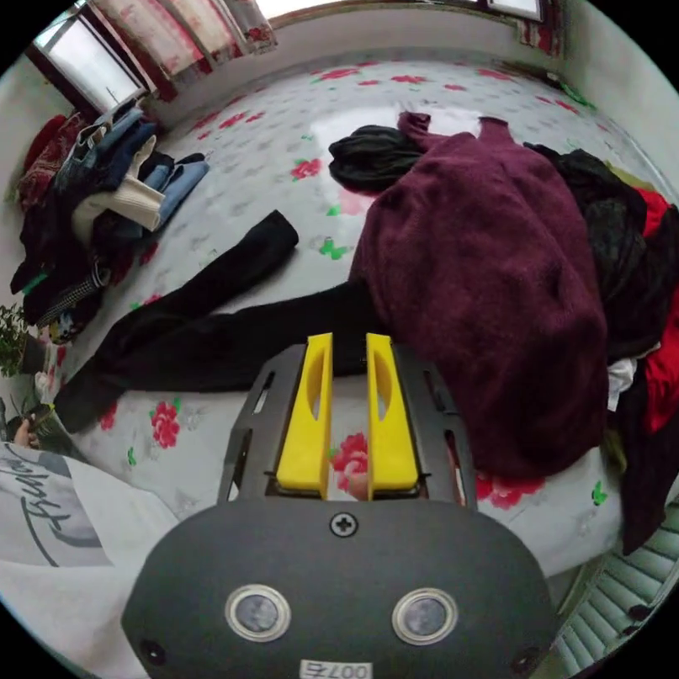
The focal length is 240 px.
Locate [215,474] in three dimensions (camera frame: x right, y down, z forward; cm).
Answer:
(-20.3, 22.0, 32.1)

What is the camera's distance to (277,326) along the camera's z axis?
35.8 cm

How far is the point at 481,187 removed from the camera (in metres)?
0.299

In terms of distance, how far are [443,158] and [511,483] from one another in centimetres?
54.5

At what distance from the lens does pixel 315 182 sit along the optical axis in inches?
18.42

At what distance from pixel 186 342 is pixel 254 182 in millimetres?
452

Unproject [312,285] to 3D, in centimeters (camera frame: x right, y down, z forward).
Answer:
(-4.4, -8.8, 38.1)

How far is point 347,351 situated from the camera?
319 millimetres

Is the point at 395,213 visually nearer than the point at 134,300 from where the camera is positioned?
Yes

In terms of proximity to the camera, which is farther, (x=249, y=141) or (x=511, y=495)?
(x=249, y=141)

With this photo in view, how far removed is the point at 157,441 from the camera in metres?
0.364

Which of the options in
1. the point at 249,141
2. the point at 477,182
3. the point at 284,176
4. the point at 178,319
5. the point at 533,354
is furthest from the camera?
the point at 249,141

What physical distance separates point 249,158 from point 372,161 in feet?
1.442

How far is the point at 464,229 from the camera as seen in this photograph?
31.1cm

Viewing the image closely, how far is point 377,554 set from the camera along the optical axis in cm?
3.8

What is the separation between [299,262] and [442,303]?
251 millimetres

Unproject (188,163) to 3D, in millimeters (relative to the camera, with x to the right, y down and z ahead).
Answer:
(-584, -682, 654)

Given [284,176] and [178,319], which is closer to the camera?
[178,319]

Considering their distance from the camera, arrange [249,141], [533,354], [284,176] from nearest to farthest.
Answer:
[533,354], [284,176], [249,141]

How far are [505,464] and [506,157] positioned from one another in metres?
0.572

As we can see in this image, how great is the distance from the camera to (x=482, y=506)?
23.2 centimetres

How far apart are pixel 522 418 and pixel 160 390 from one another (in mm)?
601

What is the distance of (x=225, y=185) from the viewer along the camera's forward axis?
0.565m
